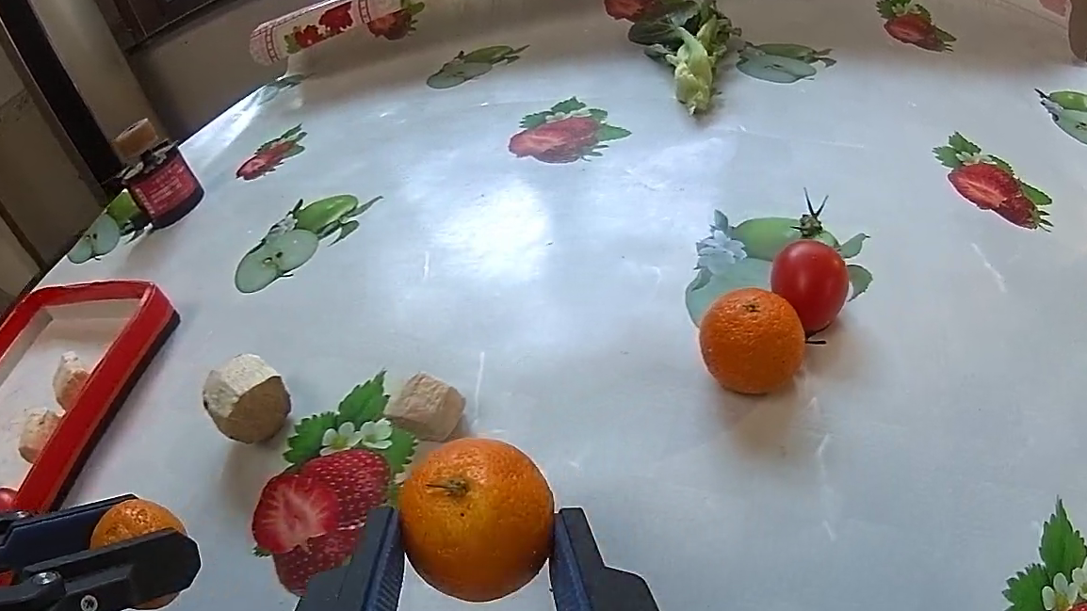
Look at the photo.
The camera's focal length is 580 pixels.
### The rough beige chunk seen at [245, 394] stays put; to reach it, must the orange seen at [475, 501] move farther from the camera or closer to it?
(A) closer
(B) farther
(B) farther

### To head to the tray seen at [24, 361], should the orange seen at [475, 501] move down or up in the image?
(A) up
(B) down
(A) up

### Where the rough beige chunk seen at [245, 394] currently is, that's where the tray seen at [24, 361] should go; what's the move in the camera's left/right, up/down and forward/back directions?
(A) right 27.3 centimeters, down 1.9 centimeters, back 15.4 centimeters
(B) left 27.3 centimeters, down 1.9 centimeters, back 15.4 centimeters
(A) right 27.3 centimeters, down 1.9 centimeters, back 15.4 centimeters

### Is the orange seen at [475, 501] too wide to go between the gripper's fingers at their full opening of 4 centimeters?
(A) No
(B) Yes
(A) No

